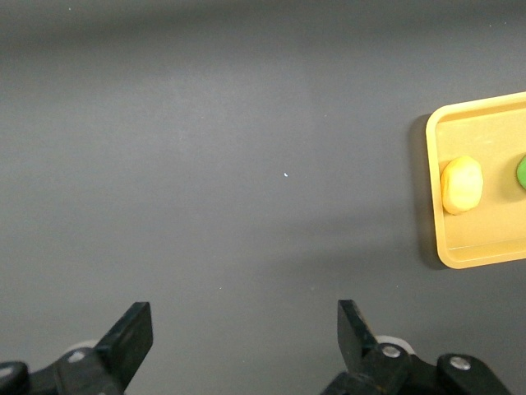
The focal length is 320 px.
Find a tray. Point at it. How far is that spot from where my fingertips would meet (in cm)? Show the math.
Where the fingertips would meet: at (245, 321), depth ≈ 16.4 cm
Tray: at (485, 129), depth ≈ 50.8 cm
Forward = object depth − fingertip depth = 50.8 − 16.4 = 34.4 cm
Right of the fingertips ≈ 36.4 cm
Down from the fingertips ≈ -17.7 cm
Total distance = √(forward² + right² + down²) = √(34.4² + 36.4² + (-17.7)²) = 53.1 cm
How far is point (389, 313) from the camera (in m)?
0.554
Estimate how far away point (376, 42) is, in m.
0.500
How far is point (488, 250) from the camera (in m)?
0.523
